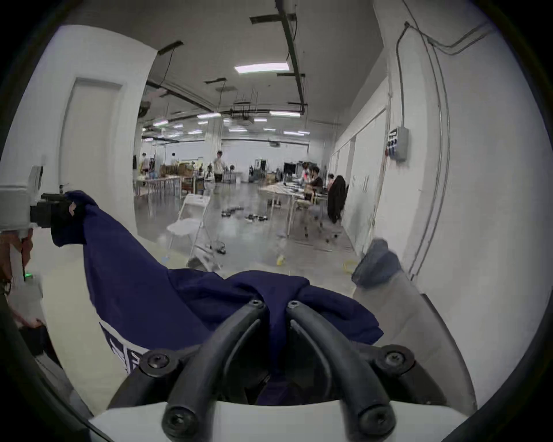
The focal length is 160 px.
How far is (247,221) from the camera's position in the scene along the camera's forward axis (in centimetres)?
337.2

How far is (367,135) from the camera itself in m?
2.53

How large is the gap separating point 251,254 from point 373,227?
5.730 feet

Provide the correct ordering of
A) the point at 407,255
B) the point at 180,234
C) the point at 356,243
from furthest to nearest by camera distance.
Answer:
the point at 356,243
the point at 180,234
the point at 407,255

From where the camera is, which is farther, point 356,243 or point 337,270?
point 356,243

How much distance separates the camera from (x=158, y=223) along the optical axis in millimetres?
2760

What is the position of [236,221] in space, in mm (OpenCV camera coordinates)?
(-820, -13, 3292)

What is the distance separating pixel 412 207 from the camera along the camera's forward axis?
3.893 ft

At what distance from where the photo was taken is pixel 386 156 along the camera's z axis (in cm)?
178.8

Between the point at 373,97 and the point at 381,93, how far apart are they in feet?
1.41

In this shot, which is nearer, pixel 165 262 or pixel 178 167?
pixel 165 262

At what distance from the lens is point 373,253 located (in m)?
0.67

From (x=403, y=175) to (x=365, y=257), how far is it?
132.3 centimetres

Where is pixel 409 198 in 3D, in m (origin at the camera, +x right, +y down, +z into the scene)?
(1.303, -0.224, 1.255)

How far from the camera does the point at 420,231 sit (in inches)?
45.19

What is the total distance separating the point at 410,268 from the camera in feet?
4.14

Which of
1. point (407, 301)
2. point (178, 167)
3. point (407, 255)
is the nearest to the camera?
point (407, 301)

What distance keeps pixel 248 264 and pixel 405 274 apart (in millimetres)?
1718

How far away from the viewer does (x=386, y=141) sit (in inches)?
69.90

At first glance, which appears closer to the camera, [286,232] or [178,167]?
[286,232]

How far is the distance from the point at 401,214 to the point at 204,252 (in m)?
2.39

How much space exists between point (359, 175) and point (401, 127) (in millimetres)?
1816

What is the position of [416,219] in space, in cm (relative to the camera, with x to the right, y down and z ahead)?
(127.3, -2.2, 113.5)
